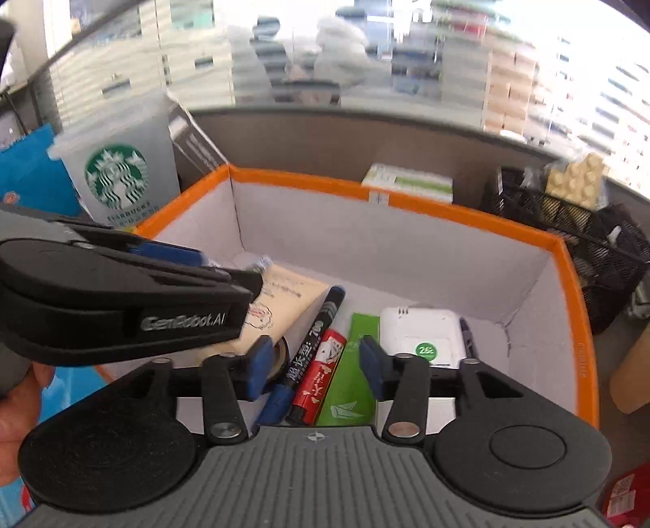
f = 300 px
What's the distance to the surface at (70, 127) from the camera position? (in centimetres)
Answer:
Approx. 25.0 centimetres.
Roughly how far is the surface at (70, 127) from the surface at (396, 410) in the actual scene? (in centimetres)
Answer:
Approx. 42.1 centimetres.
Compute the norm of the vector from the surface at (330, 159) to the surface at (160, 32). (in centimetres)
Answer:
Approx. 32.5 centimetres.
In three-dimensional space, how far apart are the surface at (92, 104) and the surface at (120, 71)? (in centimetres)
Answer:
Approx. 14.0 centimetres.
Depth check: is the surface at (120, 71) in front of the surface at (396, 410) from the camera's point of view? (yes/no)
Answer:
No.
